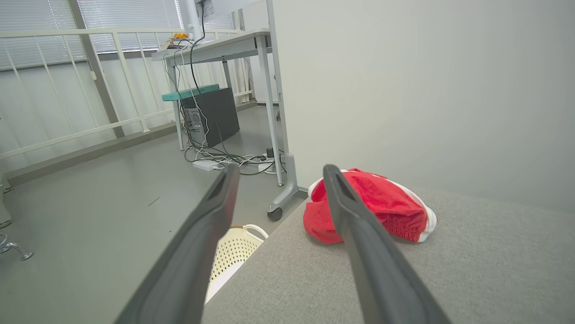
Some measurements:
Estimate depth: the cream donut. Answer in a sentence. I can't see the cream donut here.
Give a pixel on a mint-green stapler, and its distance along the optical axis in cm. I can't find the mint-green stapler in this picture.
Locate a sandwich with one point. I can't answer that: there isn't a sandwich in the photo.
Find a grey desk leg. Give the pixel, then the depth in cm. (280, 197), 101.3cm
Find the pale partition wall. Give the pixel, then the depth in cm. (404, 90), 62.9cm
